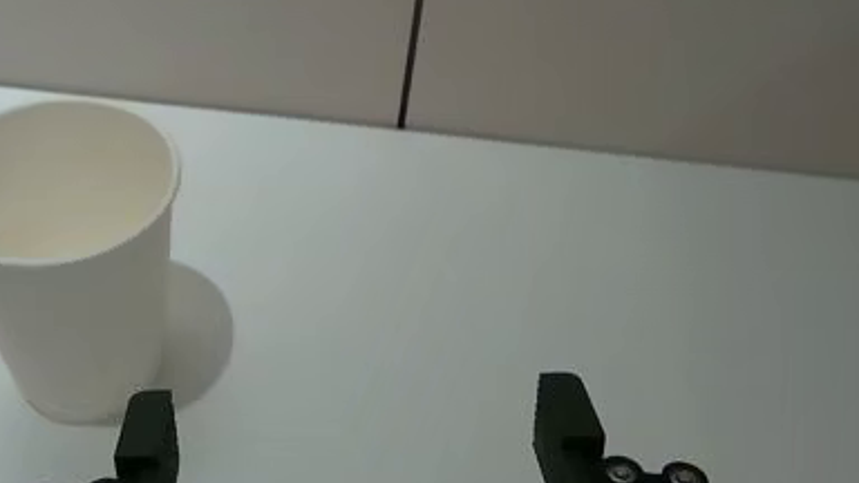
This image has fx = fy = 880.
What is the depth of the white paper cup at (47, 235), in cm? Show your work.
True size: about 12.6 cm
Edges: (32, 405), (59, 102)
Apparent size = sqrt((59 - 32)^2 + (405 - 102)^2) = 304 px
Depth = focal length * true size / apparent size = 880 * 12.6 / 304 = 36.5 cm
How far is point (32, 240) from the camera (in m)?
0.355
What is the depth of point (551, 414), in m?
0.161
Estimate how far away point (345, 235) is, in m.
0.454
